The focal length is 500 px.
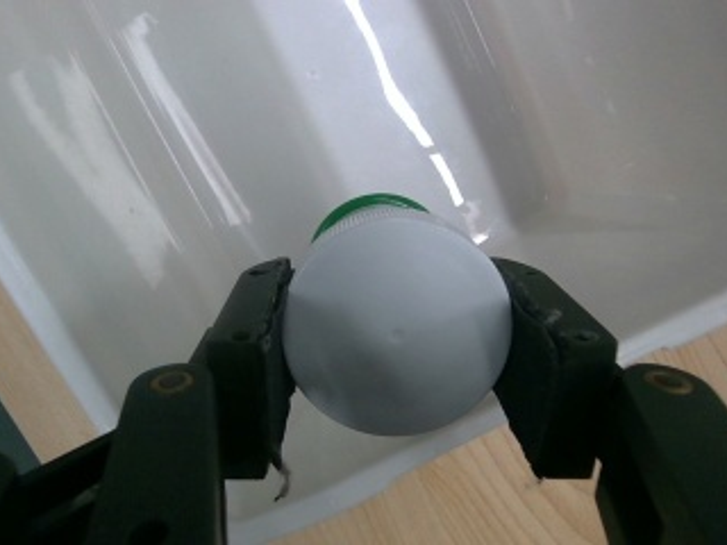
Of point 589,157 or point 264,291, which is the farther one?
point 589,157

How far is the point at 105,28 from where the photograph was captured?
8.26 inches

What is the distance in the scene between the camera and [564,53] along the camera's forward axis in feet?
0.658

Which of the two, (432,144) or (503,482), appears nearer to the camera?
(432,144)

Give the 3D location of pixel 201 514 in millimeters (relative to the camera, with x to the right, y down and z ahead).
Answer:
(-16, 24, 49)

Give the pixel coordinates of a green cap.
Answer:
(373, 203)

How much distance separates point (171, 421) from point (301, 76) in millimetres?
189

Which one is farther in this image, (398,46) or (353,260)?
(398,46)

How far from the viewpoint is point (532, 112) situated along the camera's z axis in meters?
0.223

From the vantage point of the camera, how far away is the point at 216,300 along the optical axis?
0.230 m

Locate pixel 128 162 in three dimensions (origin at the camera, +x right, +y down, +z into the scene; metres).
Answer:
(-0.106, -0.049, 0.218)

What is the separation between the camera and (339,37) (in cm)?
21.7

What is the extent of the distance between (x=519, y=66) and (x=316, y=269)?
178 millimetres

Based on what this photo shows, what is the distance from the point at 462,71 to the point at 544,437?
18.7 centimetres

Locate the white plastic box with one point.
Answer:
(662, 146)

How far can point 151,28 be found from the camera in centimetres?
21.1

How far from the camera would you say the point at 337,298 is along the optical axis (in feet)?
0.281

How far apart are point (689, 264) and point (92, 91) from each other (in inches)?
9.21

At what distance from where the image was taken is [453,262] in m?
0.086
